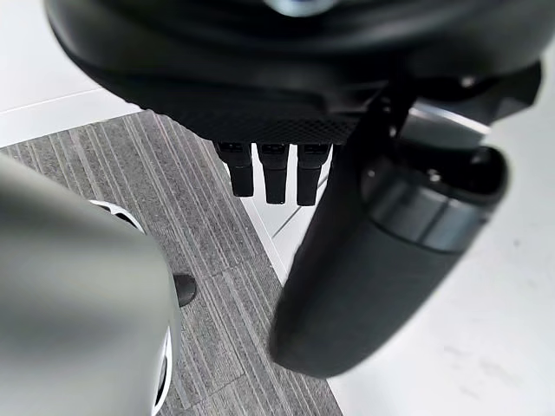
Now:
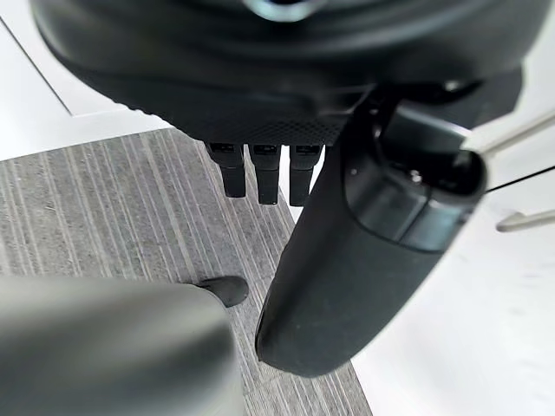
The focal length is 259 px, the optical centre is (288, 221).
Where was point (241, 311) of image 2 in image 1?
[189, 313]
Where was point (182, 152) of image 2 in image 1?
[120, 148]
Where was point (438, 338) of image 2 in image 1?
hidden
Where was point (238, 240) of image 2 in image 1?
[185, 237]
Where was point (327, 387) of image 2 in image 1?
[290, 389]
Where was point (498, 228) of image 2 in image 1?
hidden
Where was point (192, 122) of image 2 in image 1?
on the gripper
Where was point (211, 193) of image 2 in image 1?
[153, 189]
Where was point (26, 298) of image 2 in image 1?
out of view
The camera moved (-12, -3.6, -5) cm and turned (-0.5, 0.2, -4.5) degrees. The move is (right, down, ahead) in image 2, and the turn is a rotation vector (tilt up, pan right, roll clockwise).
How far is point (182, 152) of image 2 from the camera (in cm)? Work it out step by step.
In image 1: (120, 148)
Lens distortion: small
Corrected for the turn = (120, 148) rotated by (0.5, -0.2, 4.5) degrees = (125, 132)
Parallax in x = 125 - 182 = -57 px
Pixels from centre = 125 - 288 = -163 px
Depth = (focal length × move right - pixels from centre × move ahead) / parallax = (259 × (-12) - (-163) × (-5)) / (-57) = (-3108 - 815) / (-57) = -3923 / (-57) = 68.8 cm
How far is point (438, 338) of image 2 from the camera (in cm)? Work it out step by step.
In image 1: hidden, so can't triangulate
Depth ≈ 36.0 cm
